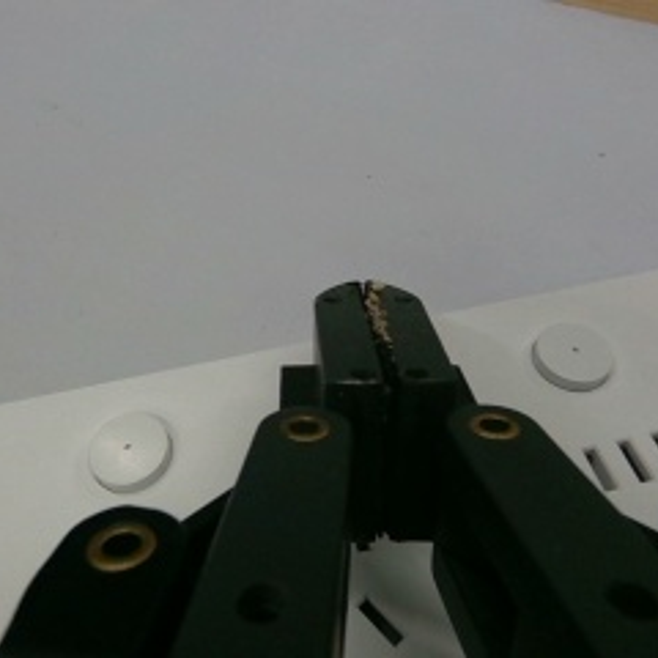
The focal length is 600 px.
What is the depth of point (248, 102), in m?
0.247
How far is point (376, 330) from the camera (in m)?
0.093
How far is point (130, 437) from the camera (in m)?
0.106
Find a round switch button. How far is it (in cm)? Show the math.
Position in the image: (568, 349)
Edge pixels: (533, 357), (612, 357)
Size in pixels = 612 - 533 = 79 px
Real size ~ 1.5 cm
Depth = focal length * real size / size in pixels = 600 * 1.5 / 79 = 11.4 cm
